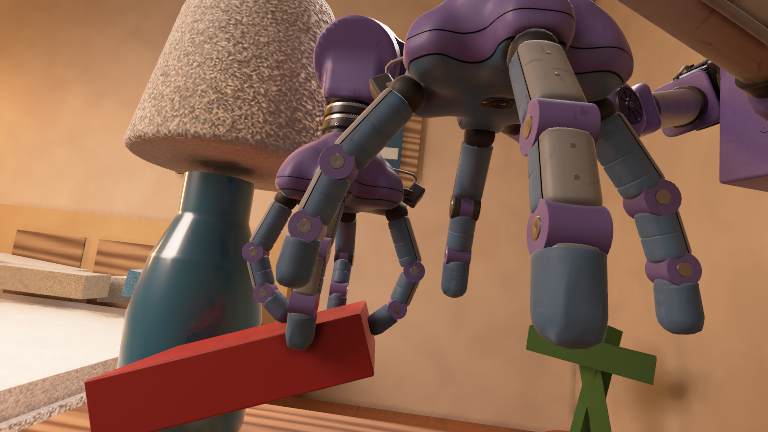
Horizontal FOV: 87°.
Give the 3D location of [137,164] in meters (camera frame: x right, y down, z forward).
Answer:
(-1.813, -0.379, 2.991)

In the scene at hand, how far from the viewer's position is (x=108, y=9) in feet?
10.447

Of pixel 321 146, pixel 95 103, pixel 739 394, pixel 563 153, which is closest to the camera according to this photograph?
pixel 563 153

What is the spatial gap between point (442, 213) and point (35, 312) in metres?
2.256

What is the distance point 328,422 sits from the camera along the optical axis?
711 millimetres

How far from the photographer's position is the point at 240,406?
12.34 inches

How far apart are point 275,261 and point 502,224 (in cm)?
154.2

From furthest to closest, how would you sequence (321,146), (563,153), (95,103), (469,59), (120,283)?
1. (95,103)
2. (120,283)
3. (321,146)
4. (469,59)
5. (563,153)

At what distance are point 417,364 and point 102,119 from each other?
9.570 ft

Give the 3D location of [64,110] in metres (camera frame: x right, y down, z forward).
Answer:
(-2.430, -0.802, 3.092)

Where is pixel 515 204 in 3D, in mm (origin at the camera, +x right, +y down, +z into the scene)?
(892, -78, 2759)

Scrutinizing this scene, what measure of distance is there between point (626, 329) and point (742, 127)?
1.683 meters

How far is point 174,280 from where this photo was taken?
516 millimetres

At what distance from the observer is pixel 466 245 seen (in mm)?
332

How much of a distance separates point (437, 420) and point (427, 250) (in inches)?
42.24

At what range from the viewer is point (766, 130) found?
0.624m

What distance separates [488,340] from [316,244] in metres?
2.645

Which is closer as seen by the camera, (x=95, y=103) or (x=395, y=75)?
(x=395, y=75)

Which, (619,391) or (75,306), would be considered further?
(75,306)

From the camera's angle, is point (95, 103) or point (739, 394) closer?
point (739, 394)

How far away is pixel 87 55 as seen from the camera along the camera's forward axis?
3.142 metres

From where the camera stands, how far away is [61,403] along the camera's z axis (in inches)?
43.93

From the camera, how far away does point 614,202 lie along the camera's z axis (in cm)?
231.2
